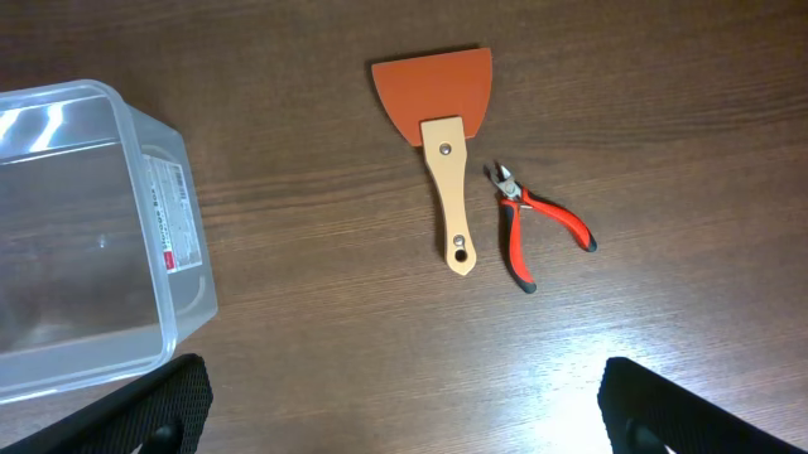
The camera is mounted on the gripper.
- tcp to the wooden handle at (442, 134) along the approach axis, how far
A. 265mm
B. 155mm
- A.
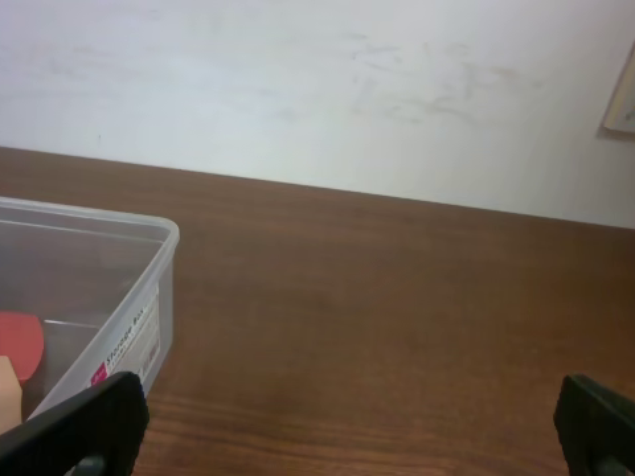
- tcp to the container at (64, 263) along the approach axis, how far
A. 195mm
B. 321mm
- A.
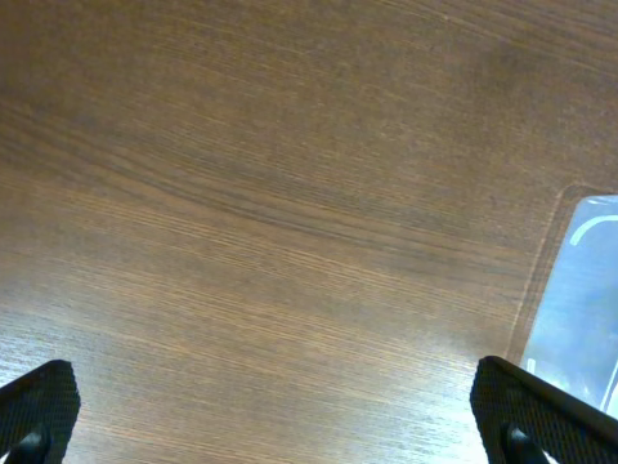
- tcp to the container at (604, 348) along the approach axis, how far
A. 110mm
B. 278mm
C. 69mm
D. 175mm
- D.
